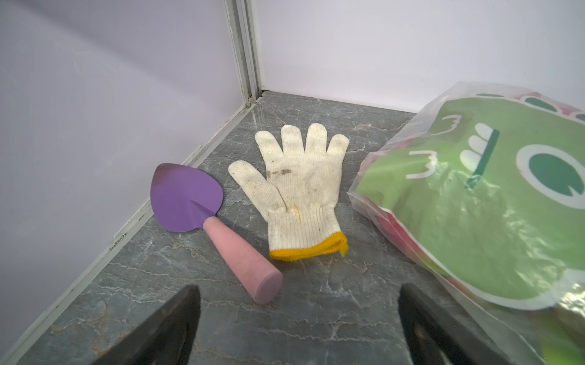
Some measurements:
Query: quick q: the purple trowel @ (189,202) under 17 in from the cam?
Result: Yep.
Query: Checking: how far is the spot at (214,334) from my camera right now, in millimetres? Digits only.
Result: 161
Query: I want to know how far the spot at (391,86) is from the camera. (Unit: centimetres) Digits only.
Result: 39.3
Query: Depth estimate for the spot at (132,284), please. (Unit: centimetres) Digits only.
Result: 18.7
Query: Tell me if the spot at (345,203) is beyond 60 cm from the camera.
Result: Nope.
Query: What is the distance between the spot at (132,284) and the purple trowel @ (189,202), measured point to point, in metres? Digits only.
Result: 0.086
